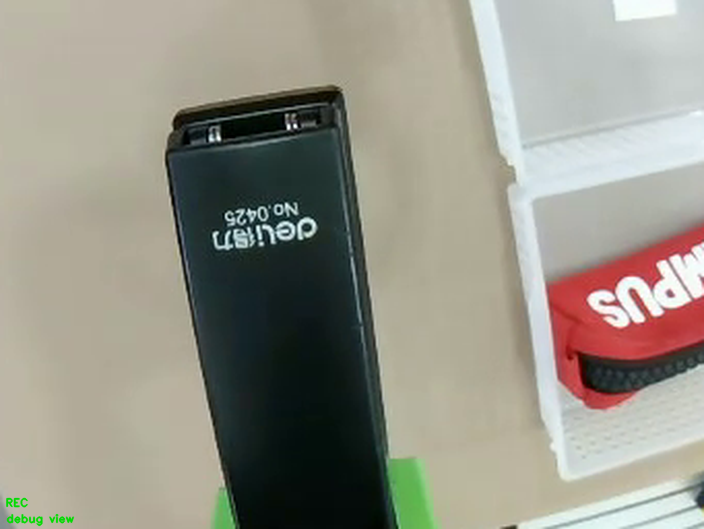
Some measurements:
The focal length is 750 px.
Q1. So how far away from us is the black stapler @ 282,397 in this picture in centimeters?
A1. From the viewpoint of this photo, the black stapler @ 282,397 is 11.2 centimeters away.

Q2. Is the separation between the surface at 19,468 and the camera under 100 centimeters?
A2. yep

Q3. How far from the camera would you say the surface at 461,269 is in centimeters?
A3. By my estimate, the surface at 461,269 is 53.3 centimeters from the camera.

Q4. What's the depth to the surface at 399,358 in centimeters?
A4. The distance from the camera to the surface at 399,358 comes out to 54.9 centimeters.

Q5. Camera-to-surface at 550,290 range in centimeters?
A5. The depth at the surface at 550,290 is 52.1 centimeters.

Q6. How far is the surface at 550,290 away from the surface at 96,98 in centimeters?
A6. The straight-line distance between the surface at 550,290 and the surface at 96,98 is 34.0 centimeters.

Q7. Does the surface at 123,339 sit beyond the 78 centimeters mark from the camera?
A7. nope

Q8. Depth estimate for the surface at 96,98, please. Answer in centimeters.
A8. The distance from the camera to the surface at 96,98 is 47.5 centimeters.

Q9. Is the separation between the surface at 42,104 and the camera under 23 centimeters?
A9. nope

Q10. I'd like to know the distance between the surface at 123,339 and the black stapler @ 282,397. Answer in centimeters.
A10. In the real scene, the surface at 123,339 and the black stapler @ 282,397 are separated by 44.1 centimeters, point to point.

